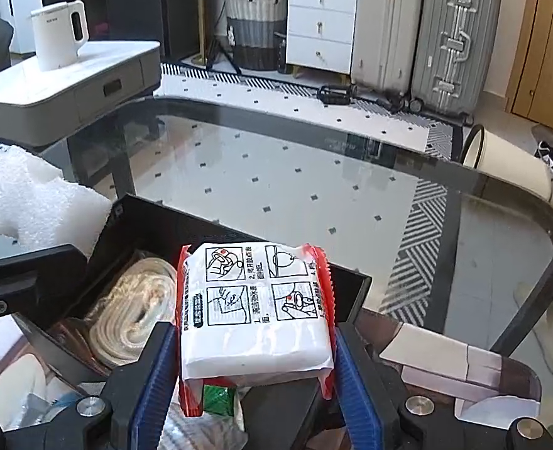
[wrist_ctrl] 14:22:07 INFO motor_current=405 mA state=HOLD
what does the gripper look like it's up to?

moving a packet into or out of a box

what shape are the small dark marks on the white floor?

They look like small diamonds.

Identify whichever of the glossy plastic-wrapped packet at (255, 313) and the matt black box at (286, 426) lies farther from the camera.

the matt black box

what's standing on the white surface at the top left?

a white jug or kettle

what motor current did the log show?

405 mA

